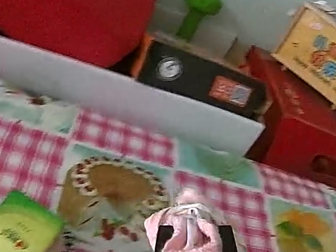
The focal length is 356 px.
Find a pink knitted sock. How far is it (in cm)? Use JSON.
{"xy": [192, 251], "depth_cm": 9.4}
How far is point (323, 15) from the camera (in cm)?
58.9
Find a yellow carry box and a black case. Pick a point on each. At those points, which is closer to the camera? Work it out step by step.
Yellow carry box: pixel (331, 59), depth ≈ 61.6 cm
Black case: pixel (197, 77), depth ≈ 45.7 cm
Comparison: 45.7 < 61.6
Closer to the camera: black case
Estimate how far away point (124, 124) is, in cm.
41.8
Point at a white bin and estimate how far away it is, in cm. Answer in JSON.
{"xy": [122, 94], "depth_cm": 44.8}
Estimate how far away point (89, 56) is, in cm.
42.4
